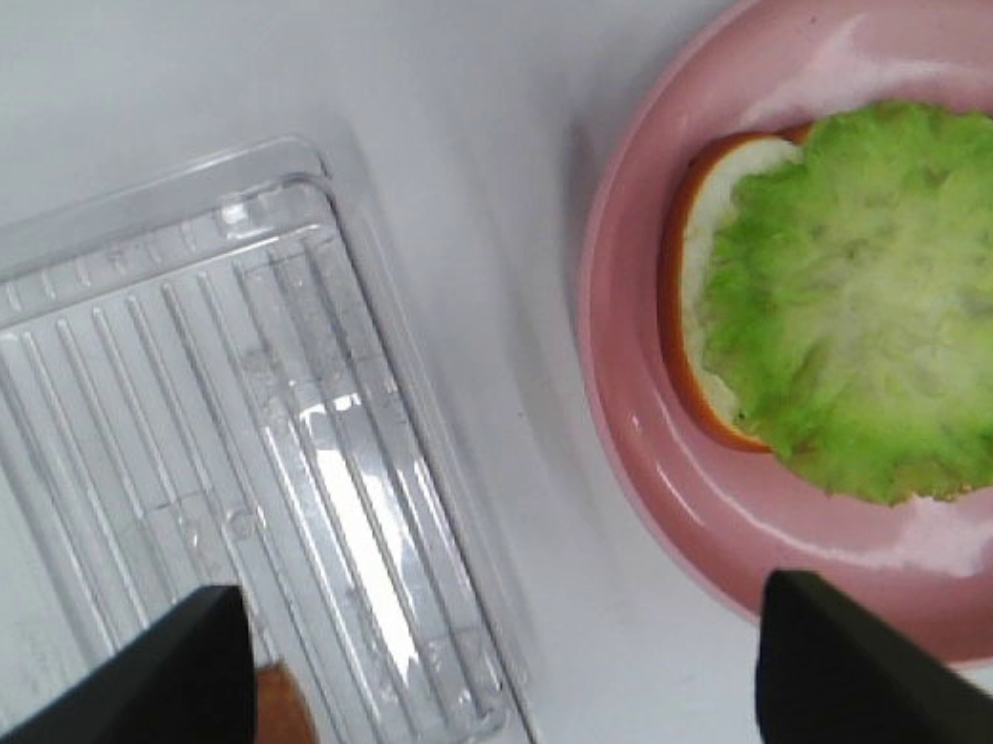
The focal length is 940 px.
Question: To get my fingers lined up with the plate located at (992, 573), which way and how far do I move sideways? (in cm)
Answer: Right 15.7 cm.

Question: How much farther forward along the tool axis is the plate than the fingertips? (in cm)
Answer: Roughly 15.6 cm.

